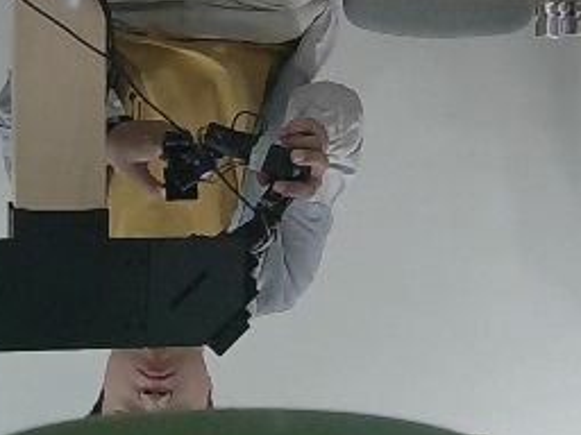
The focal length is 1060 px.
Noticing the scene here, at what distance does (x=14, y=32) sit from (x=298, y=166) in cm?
43.1

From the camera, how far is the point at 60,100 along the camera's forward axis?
108.2 cm

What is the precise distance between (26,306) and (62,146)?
17.3 centimetres

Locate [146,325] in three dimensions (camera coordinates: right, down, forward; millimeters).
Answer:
(-153, 115, 1119)

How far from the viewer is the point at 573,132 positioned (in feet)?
8.633

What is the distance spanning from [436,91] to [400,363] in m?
0.654

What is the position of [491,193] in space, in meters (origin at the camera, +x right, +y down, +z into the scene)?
(0.472, -0.058, 2.602)

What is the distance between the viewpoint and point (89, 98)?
3.587 feet

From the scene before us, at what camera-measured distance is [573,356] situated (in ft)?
8.818

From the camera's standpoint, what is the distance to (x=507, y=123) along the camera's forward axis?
8.504ft

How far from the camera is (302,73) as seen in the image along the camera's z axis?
164.9 cm

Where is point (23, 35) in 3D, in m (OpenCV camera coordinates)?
(-0.274, -0.189, 1.063)

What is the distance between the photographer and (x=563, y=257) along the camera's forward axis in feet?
8.724

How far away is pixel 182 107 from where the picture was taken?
5.197ft

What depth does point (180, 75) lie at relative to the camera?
5.165ft
